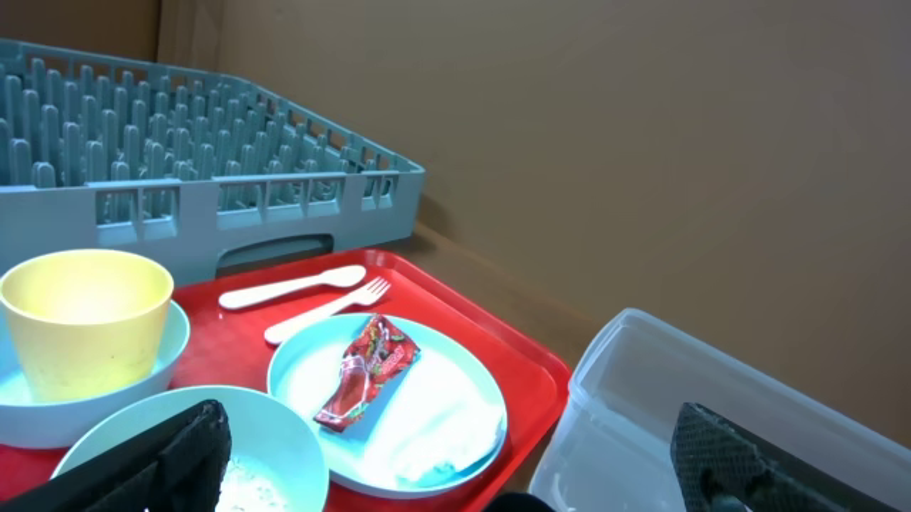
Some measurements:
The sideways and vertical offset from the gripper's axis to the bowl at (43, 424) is 0.207 meters left and 0.103 meters down.
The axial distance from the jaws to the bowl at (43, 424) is 0.102 meters.
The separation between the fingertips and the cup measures 0.281 meters.
